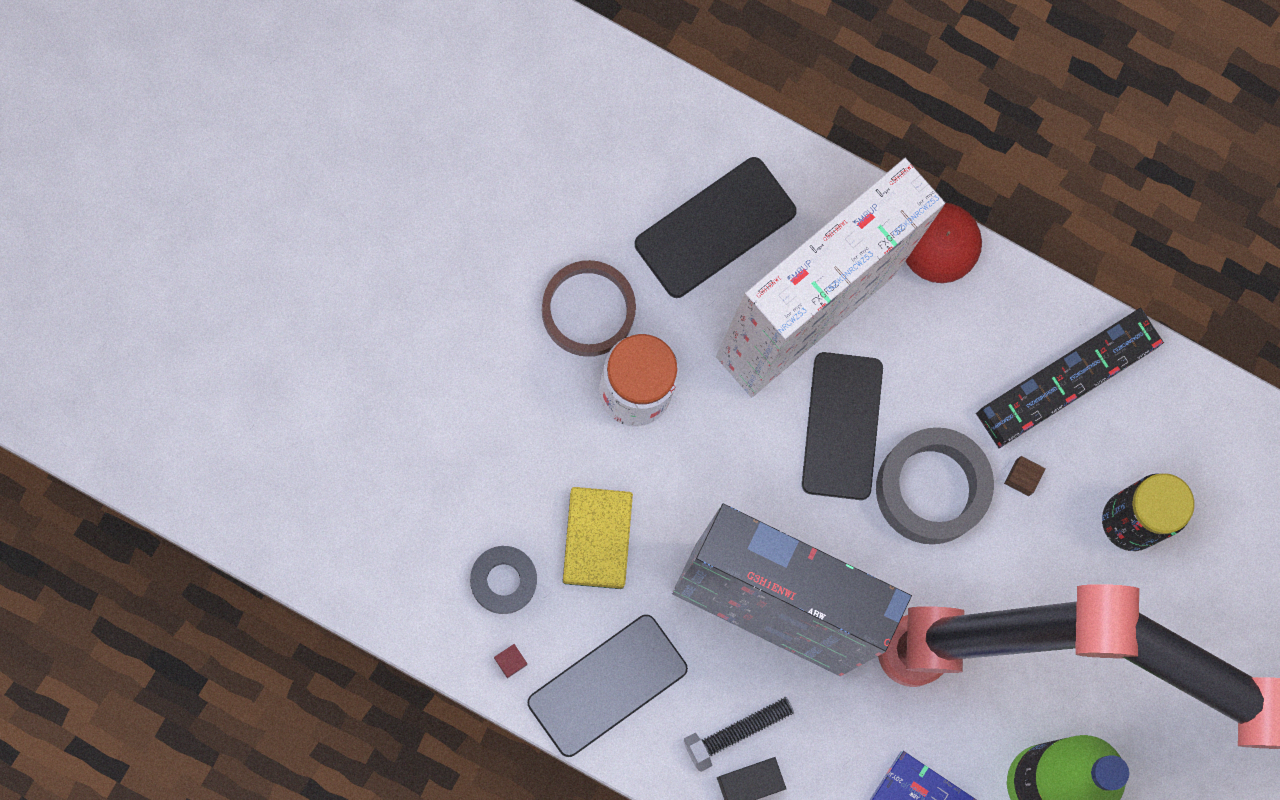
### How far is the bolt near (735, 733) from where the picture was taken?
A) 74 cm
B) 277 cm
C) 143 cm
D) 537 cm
B) 277 cm

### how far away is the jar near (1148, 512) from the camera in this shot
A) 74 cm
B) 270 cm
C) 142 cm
B) 270 cm

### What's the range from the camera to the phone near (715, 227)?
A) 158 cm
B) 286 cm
B) 286 cm

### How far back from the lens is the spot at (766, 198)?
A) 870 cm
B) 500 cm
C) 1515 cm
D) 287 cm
D) 287 cm

